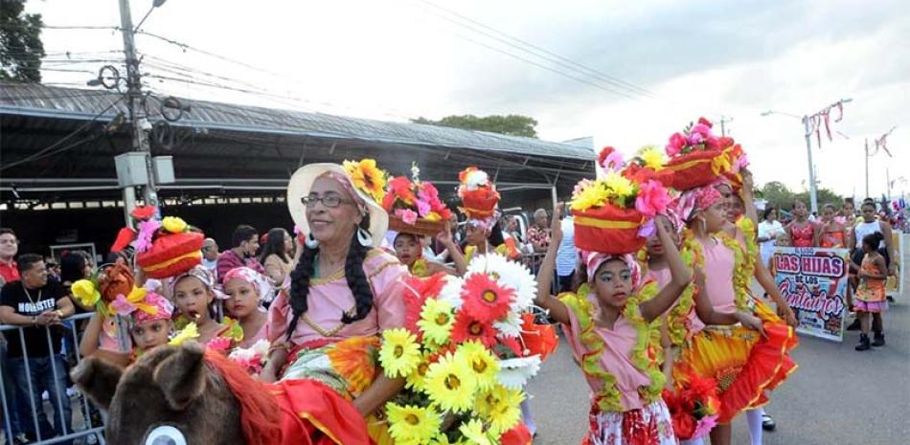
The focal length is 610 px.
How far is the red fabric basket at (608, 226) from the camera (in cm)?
308.6
